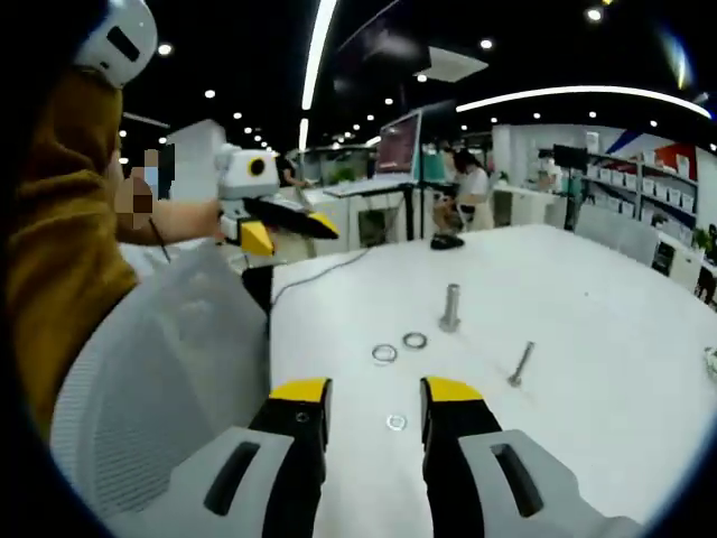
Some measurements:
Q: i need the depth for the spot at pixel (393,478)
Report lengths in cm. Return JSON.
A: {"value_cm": 15.1}
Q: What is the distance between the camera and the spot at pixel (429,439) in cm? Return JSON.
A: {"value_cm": 6.6}
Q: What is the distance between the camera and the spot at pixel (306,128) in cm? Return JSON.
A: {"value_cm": 442.5}
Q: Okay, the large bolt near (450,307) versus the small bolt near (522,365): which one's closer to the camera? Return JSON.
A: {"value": "small bolt"}
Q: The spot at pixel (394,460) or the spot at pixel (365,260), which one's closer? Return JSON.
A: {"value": "spot at pixel (394,460)"}
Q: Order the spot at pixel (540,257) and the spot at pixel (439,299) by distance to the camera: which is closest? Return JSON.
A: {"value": "spot at pixel (439,299)"}
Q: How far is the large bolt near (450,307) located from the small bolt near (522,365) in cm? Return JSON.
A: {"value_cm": 15.2}
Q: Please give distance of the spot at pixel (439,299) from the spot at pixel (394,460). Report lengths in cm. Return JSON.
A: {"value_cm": 34.3}
